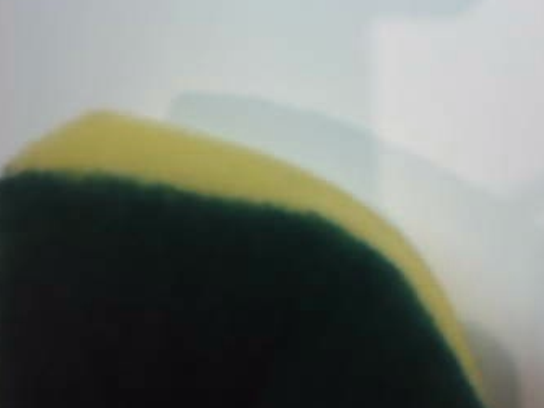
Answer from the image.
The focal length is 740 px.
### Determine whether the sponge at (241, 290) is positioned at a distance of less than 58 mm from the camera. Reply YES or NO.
NO

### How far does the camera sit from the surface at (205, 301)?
The surface at (205, 301) sits 83 mm from the camera.

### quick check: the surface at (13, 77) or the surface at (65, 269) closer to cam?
Looking at the surface at (13, 77) and the surface at (65, 269), the camera sits closer to the surface at (65, 269).

